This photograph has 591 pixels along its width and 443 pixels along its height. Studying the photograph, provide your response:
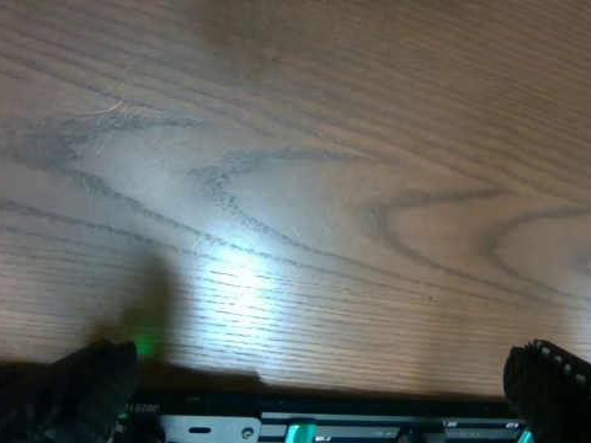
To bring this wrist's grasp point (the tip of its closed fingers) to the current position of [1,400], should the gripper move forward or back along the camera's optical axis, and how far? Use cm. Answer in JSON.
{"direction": "back", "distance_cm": 2.8}

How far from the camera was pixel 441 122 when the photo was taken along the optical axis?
254 millimetres

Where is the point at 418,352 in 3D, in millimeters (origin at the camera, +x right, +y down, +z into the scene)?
(104, 112, 333)

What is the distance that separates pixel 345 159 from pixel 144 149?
12.0 cm

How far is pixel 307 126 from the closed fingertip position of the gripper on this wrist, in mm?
175

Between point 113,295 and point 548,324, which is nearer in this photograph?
point 113,295

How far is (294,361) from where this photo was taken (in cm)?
31.8

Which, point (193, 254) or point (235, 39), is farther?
point (193, 254)

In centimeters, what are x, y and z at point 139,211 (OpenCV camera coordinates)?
(-9.5, -0.6, 25.3)

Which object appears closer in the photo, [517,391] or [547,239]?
[517,391]

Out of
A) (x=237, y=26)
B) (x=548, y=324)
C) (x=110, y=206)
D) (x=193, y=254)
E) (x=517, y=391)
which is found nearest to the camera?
(x=517, y=391)

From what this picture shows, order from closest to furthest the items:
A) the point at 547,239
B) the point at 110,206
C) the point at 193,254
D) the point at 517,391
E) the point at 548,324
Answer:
the point at 517,391, the point at 110,206, the point at 193,254, the point at 547,239, the point at 548,324

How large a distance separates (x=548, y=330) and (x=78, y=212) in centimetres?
38.6

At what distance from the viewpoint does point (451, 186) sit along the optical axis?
27.3 cm

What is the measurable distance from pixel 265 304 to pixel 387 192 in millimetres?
118

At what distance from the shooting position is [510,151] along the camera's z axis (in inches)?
10.58

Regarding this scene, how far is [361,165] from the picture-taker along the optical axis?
25.9 centimetres

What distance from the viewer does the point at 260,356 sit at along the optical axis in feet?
1.02

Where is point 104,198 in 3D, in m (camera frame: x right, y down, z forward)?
(-0.114, -0.014, 0.246)

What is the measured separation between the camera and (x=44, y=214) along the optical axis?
24.6 cm

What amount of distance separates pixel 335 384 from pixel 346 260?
119mm

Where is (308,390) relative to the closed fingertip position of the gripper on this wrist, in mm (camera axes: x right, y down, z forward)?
(5, 107, 238)

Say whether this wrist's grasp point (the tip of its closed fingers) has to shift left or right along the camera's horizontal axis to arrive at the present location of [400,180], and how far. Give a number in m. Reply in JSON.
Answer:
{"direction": "right", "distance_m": 0.065}

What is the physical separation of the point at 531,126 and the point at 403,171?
0.10 metres

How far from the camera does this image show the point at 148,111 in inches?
9.03

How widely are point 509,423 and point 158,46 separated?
42.1cm

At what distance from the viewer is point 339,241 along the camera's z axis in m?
0.28
